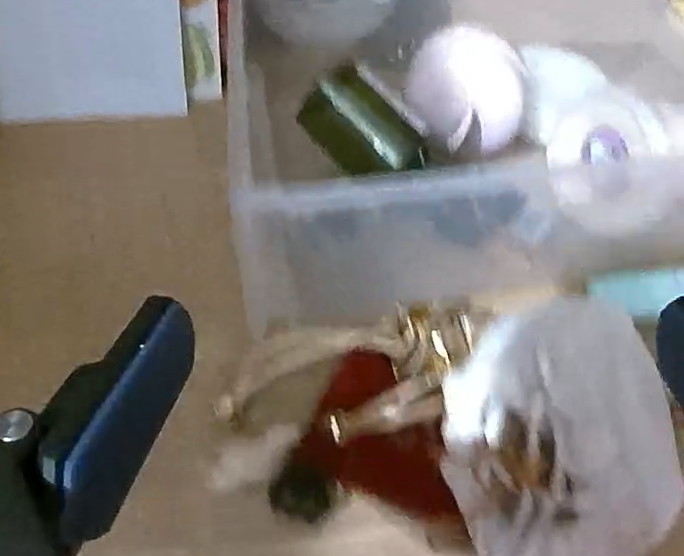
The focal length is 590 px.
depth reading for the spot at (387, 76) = 0.322 metres
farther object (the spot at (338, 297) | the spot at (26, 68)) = The spot at (26, 68)
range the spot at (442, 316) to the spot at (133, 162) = 0.174 metres
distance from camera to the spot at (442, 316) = 0.203 metres
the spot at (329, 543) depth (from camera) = 0.177 metres
